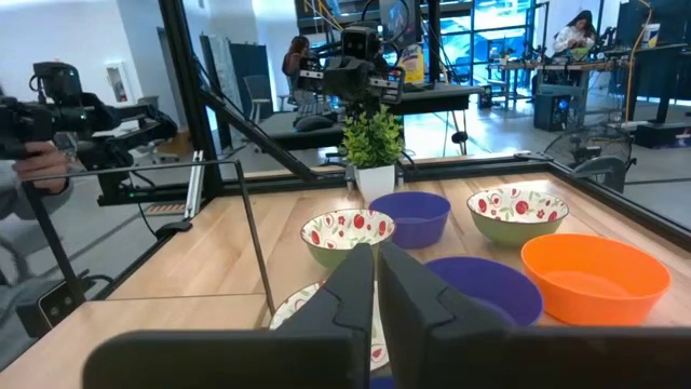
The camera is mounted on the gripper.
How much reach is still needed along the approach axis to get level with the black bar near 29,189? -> Approx. 20.4 centimetres
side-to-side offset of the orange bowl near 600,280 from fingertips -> Right 27.9 centimetres
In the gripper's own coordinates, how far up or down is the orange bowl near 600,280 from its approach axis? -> Down 17.0 centimetres
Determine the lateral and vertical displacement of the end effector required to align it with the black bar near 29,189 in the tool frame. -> Left 30.0 centimetres; down 5.1 centimetres
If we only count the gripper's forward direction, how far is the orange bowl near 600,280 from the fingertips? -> Approx. 23.6 centimetres
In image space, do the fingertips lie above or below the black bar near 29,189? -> Below
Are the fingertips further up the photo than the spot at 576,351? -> Yes
